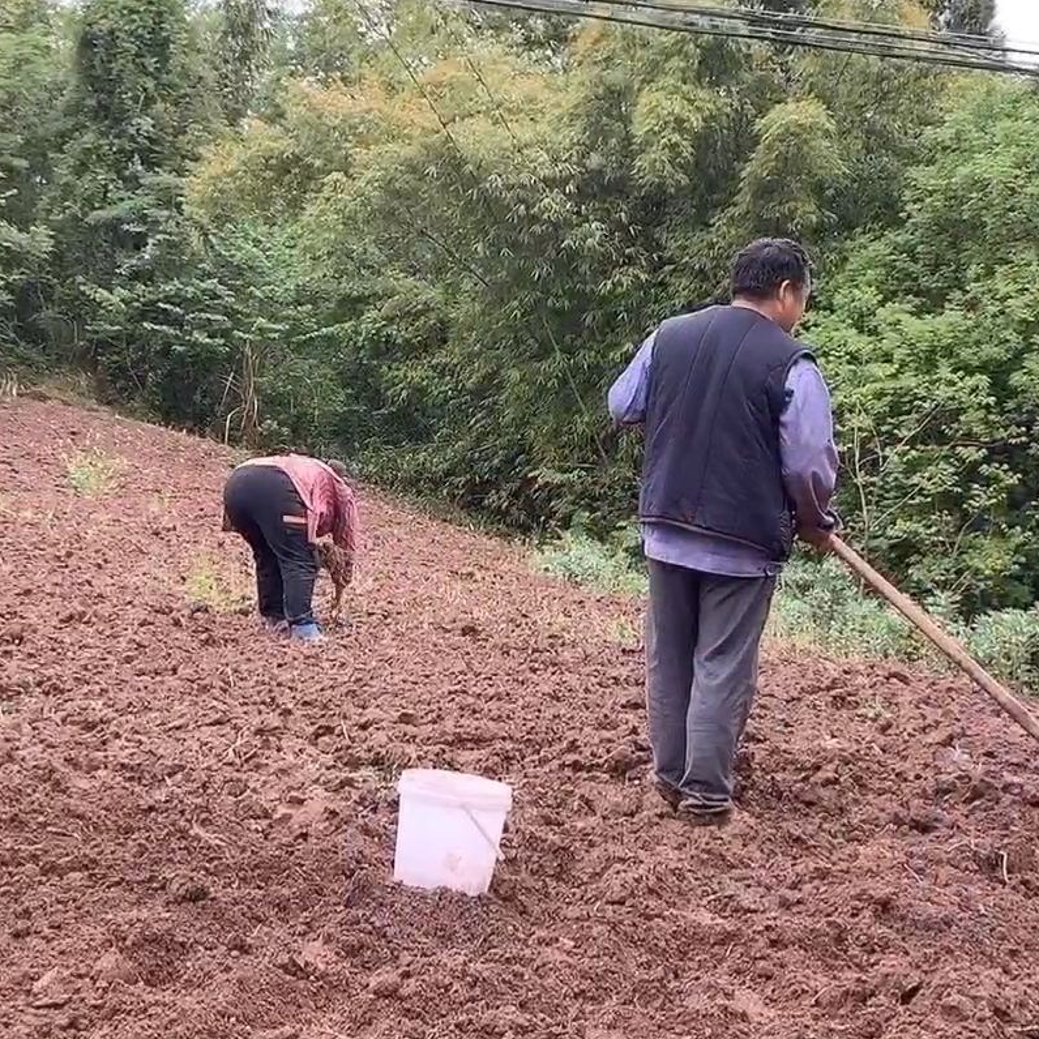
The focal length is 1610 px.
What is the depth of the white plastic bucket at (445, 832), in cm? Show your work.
Edge pixels: (453, 771), (453, 892)
True size ≈ 25.9 cm
Size in the image = 892 − 771 = 121 px
Depth = focal length × true size / size in the image = 1610 × 25.9 / 121 = 344.6 cm
